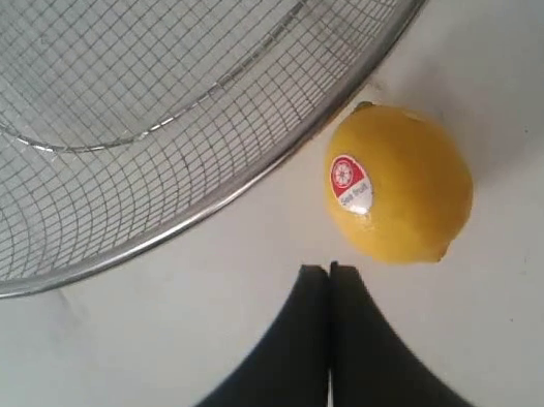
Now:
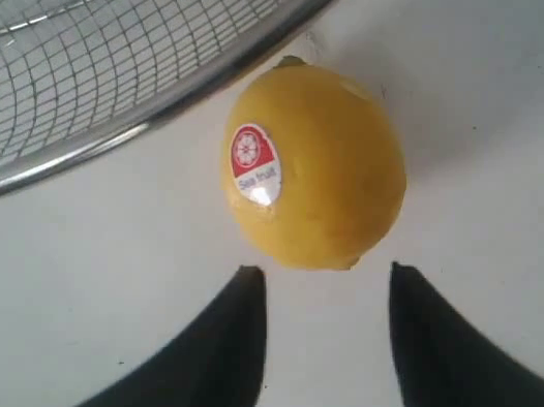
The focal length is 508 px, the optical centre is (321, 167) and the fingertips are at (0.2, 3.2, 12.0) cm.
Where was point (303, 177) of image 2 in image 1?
[388, 186]
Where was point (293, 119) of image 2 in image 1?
[373, 144]
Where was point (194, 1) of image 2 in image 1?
[287, 77]
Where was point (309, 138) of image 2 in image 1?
[388, 156]
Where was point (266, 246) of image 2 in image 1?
[368, 247]
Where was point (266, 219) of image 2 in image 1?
[365, 224]
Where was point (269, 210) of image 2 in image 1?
[366, 217]
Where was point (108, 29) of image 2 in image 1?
[229, 110]
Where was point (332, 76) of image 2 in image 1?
[397, 110]
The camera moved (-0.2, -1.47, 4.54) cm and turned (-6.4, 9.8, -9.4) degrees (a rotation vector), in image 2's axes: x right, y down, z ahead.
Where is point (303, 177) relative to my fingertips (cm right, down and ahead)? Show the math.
Match in image 1: (388, 186)
Lens distortion: small
With the camera's turn undone = (388, 186) rotated by (6.4, -9.8, 9.4) degrees = (302, 133)
Disparity in y = 133 - 177 = -44 px
Pixels from centre = 133 - 167 = -34 px
Depth = (focal length · move down - pixels from centre · move ahead) / disparity = (508 · (-1.47) - (-34) · 4.54) / (-44) = (-746.76 - (-154.36)) / (-44) = -592.4 / (-44) = 13.5 cm
Right of the camera = (x - centre x) · depth / focal length = (303 - 321) · 13.5 / 508 = -0.5 cm
Down from the camera = (y - centre y) · depth / focal length = (177 - 167) · 13.5 / 508 = 0.3 cm
Offset = (right, down, depth) - fingertips = (-0.5, 0.3, 13.5) - (0.2, 3.2, 12.0) = (-0.7, -2.9, 1.5) cm
Is that point where the fingertips would close? no
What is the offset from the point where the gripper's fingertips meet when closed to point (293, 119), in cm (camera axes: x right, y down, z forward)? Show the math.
Match in image 1: (373, 144)
Lens distortion: small
With the camera's turn undone = (373, 144) rotated by (6.4, -9.8, 9.4) degrees = (294, 89)
Disparity in y = 89 - 119 = -30 px
Pixels from centre = 89 - 167 = -78 px
Depth = (focal length · move down - pixels from centre · move ahead) / disparity = (508 · (-1.47) - (-78) · 4.54) / (-30) = (-746.76 - (-354.12)) / (-30) = -392.64 / (-30) = 13.1 cm
Right of the camera = (x - centre x) · depth / focal length = (293 - 321) · 13.1 / 508 = -0.7 cm
Down from the camera = (y - centre y) · depth / focal length = (119 - 167) · 13.1 / 508 = -1.2 cm
Offset = (right, down, depth) - fingertips = (-0.7, -1.2, 13.1) - (0.2, 3.2, 12.0) = (-0.9, -4.4, 1.1) cm
Is that point where the fingertips would close? no
